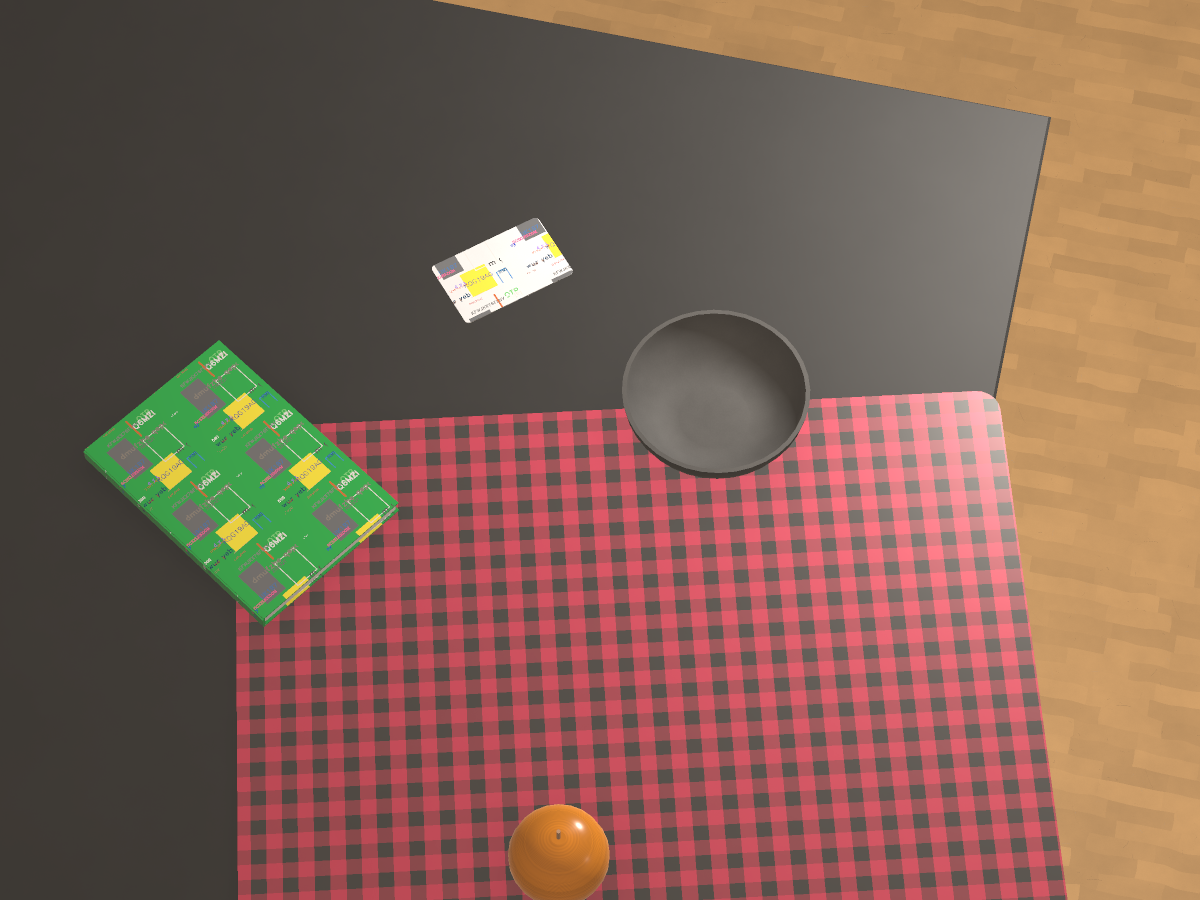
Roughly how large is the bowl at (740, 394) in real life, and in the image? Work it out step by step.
Physical size ≈ 12.7 cm
Edge pixels: (622, 394), (809, 394)
Size in the image = 809 - 622 = 187 px
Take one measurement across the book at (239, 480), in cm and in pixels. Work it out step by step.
Physical size ≈ 12.5 cm
Edge pixels: (178, 546), (301, 416)
Size in the image = √((301 - 178)² + (546 - 416)²) = 179 px
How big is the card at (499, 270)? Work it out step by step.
Physical size ≈ 8.5 cm
Edge pixels: (449, 295), (555, 244)
Size in the image = √((555 - 449)² + (295 - 244)²) = 118 px
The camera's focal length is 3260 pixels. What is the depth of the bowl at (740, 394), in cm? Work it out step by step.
Depth = focal length · physical size / size in the image = 3260 · 12.7 / 187 = 221.4 cm
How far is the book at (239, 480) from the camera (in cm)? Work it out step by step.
Depth = focal length · physical size / size in the image = 3260 · 12.5 / 179 = 227.7 cm
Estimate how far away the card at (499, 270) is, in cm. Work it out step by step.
Depth = focal length · physical size / size in the image = 3260 · 8.5 / 118 = 234.8 cm
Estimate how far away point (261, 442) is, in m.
2.21
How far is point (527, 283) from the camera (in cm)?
229.1
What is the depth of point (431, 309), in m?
2.28
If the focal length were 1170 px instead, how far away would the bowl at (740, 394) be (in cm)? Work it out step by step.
Depth = focal length · physical size / size in the image = 1170 · 12.7 / 187 = 79.5 cm
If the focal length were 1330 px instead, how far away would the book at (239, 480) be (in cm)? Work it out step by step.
Depth = focal length · physical size / size in the image = 1330 · 12.5 / 179 = 92.9 cm
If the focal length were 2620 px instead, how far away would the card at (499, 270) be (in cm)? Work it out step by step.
Depth = focal length · physical size / size in the image = 2620 · 8.5 / 118 = 188.7 cm
